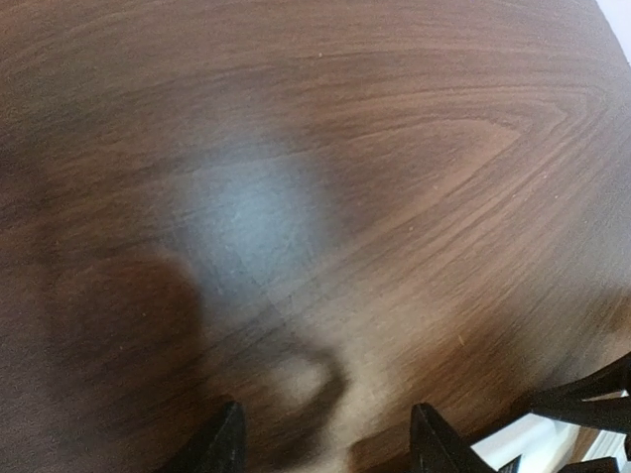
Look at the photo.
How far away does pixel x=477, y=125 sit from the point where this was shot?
Approximately 149 mm

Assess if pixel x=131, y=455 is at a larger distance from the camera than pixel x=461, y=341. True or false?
False

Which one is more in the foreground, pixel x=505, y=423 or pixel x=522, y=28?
Pixel x=505, y=423

